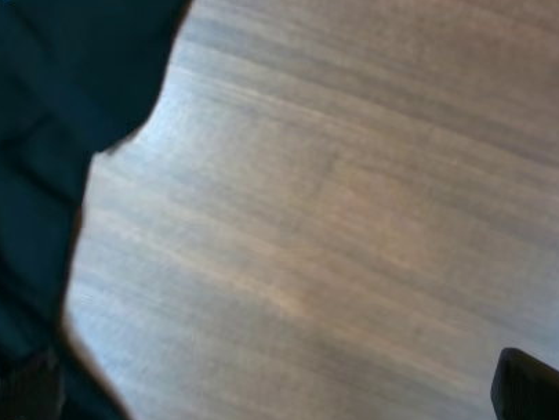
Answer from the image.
Estimate the camera's range to the point at (358,86). Reply in plain English.
Answer: The distance from the camera to the point at (358,86) comes out to 0.250m.
Let me know the depth of the point at (160,346). Reply in plain English.
Answer: From the viewpoint of this photo, the point at (160,346) is 0.271m away.
How far is the point at (182,165) from where the picture was taken? Reply in plain English.
Answer: The photo places the point at (182,165) at a depth of 0.259m.
Please determine how far apart the point at (182,165) and the point at (358,86) are. Reply in plain English.
Answer: The direct distance between the point at (182,165) and the point at (358,86) works out to 0.109m.
Estimate how far from the lens the point at (116,404) is. Reply in plain English.
Answer: From the lens, the point at (116,404) is about 0.276m away.
Less than 0.1m from the camera: is that where the point at (529,206) is?
Answer: No.
How far away from the viewer does the point at (395,105) sit? Reply in plain English.
Answer: From the viewpoint of this photo, the point at (395,105) is 0.250m away.
